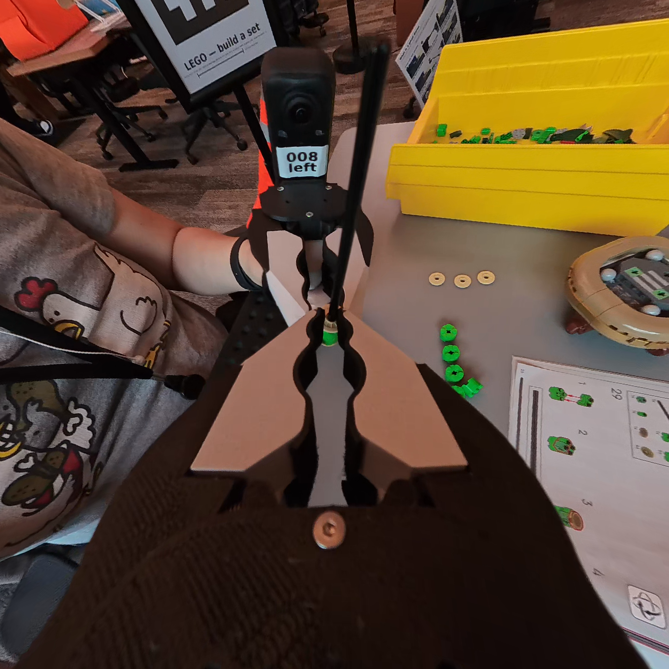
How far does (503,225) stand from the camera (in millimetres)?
343

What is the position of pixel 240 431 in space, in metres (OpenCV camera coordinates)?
(-0.024, 0.025, 0.073)

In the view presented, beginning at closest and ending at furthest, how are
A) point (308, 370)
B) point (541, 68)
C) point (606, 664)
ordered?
point (606, 664)
point (308, 370)
point (541, 68)

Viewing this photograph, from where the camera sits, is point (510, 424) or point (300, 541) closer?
point (300, 541)

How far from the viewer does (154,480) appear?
0.062 metres

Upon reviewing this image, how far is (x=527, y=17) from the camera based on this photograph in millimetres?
1053

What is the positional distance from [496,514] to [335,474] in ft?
0.735

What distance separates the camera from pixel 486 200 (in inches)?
12.59

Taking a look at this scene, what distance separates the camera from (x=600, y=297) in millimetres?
225

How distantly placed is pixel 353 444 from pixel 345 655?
0.124 ft

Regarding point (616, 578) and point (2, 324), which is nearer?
point (616, 578)

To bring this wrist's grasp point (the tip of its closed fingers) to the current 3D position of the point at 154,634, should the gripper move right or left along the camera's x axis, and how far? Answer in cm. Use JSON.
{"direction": "left", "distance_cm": 2.4}

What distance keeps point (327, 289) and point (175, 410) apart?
0.241 m

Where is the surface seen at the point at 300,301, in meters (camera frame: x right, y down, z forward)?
(-0.021, -0.020, 0.170)

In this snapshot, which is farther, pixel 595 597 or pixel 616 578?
pixel 616 578

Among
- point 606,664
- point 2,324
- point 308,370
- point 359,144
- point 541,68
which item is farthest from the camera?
point 541,68

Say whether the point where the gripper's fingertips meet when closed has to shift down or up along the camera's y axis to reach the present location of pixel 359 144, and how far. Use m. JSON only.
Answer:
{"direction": "up", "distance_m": 0.034}

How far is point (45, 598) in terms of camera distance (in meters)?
0.355

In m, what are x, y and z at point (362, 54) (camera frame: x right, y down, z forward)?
(0.208, -2.080, 2.086)

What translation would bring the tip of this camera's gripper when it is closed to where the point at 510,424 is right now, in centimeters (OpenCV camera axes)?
(15.5, 9.2, 9.1)

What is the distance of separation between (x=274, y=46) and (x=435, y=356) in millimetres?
687

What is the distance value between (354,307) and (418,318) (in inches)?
6.15

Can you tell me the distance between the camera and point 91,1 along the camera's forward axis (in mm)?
1636

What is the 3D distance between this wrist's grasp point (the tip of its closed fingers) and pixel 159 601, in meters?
0.126

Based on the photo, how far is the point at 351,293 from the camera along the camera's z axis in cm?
17.7

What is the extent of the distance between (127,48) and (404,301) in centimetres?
253.7

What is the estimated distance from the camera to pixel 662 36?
295 millimetres
